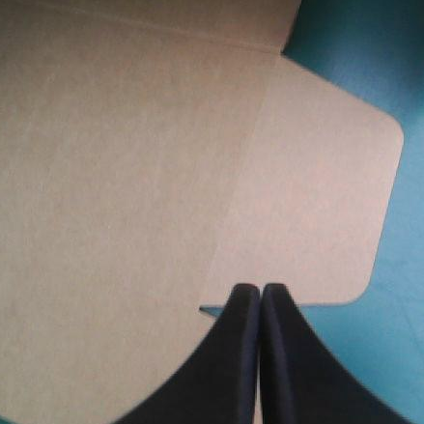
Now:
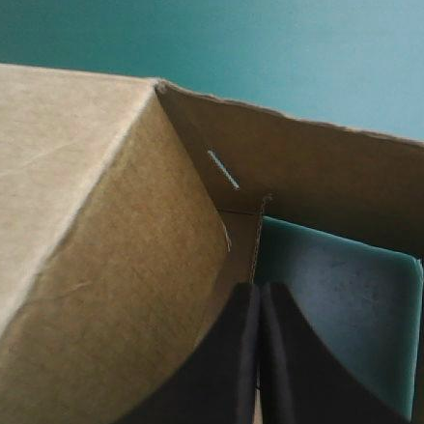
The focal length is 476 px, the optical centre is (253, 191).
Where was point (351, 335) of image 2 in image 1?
[394, 36]
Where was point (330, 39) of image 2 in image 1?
out of view
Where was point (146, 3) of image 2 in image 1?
out of view
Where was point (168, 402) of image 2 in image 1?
on the gripper
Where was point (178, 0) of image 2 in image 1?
out of view
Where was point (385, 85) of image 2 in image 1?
out of view
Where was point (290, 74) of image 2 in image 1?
out of view
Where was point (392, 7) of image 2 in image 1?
out of view
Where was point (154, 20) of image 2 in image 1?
out of view
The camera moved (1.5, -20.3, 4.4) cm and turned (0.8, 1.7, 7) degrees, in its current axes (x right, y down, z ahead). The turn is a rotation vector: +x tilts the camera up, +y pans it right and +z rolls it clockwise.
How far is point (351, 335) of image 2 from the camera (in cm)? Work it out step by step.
Match in image 1: (394, 36)
Lens distortion: small
Corrected for the turn = (394, 36) rotated by (-0.8, -1.7, -7) degrees = (359, 30)
Shift in y = 30 - 335 = -305 px
Pixels from centre = 30 - 191 = -161 px
Depth = (focal length * move down - pixels from centre * move ahead) / shift = (476 * (-20.3) - (-161) * 4.4) / (-305) = (-9662.8 - (-708.4)) / (-305) = -8954.4 / (-305) = 29.4 cm
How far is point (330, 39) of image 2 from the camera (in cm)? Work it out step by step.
Match in image 1: out of view, so can't triangulate
Depth by eye ≈ 35.2 cm
